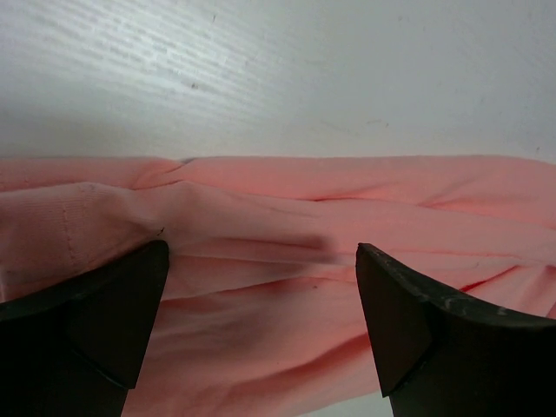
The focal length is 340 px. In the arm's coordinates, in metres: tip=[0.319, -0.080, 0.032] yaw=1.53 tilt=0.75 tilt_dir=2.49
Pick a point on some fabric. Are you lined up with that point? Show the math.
Fabric: at (259, 334)
Where the gripper would land if it went straight down: (244, 238)
Offset right in the image ≈ 0.009 m
Offset up in the image ≈ -0.061 m
Image right, in the arm's axes = (cos(yaw), sin(yaw)) = (cos(1.53), sin(1.53)) = (0.041, 0.999)
Image up, in the arm's axes = (-sin(yaw), cos(yaw)) = (-0.999, 0.041)
Move = offset right · image right + offset up · image up = 0.009 · (0.041, 0.999) + (-0.061) · (-0.999, 0.041) = (0.061, 0.006) m
Target = tip + move = (0.319, -0.080) + (0.061, 0.006) = (0.380, -0.074) m
Distance to move = √(0.061² + 0.006²) = 0.061 m
Lined up (within 0.02 m)? 0.061 ≥ 0.02, so no
